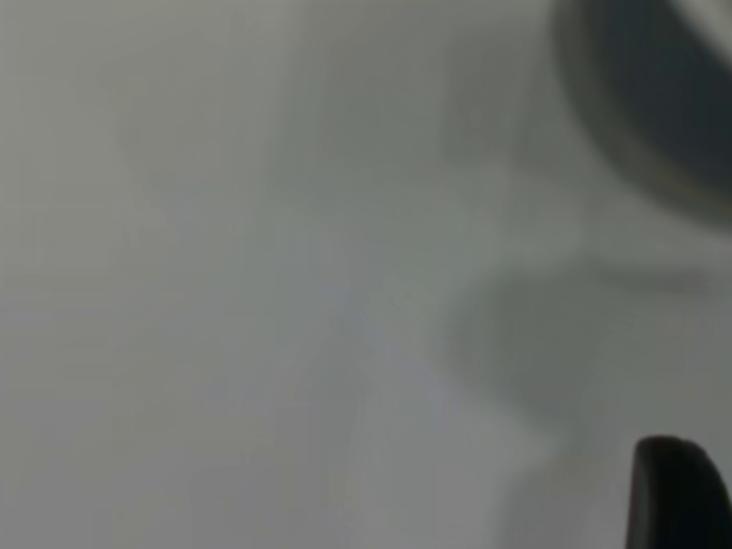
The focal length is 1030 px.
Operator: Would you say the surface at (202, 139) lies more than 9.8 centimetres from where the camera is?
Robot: Yes
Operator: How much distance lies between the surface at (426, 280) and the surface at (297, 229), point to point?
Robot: Approx. 3.1 centimetres
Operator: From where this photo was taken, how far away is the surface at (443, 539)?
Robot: Approx. 21.9 centimetres
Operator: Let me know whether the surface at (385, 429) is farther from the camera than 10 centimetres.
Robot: Yes
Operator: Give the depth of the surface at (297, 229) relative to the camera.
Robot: Approx. 22.8 centimetres
